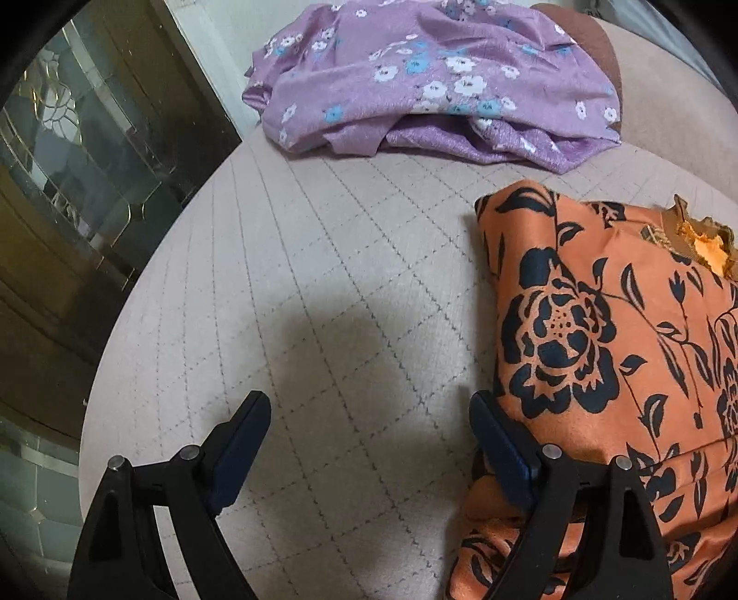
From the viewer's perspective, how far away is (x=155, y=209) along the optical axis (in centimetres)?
54.2

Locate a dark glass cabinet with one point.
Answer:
[69, 161]

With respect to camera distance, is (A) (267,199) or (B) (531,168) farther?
(A) (267,199)

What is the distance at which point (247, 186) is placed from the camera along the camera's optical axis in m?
0.292

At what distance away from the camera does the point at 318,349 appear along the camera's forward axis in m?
0.161

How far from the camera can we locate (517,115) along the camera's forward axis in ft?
0.580

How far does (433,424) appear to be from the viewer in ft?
0.409

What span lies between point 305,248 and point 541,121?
25.0cm

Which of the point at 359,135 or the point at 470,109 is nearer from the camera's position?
the point at 470,109

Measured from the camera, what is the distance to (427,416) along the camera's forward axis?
12.8cm

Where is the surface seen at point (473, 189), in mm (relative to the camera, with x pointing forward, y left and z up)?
(197, -83, 100)

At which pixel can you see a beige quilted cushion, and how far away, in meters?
[322,276], 0.187 meters

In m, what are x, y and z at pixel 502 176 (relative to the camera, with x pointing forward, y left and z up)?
(0.200, -0.114, 0.119)

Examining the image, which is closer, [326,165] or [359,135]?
[359,135]

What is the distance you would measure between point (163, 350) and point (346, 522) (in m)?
0.198

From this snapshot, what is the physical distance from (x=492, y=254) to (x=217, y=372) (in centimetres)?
18.5

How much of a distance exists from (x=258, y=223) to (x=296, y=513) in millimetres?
236

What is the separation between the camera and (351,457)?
12.5 cm

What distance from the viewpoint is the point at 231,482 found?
67 millimetres
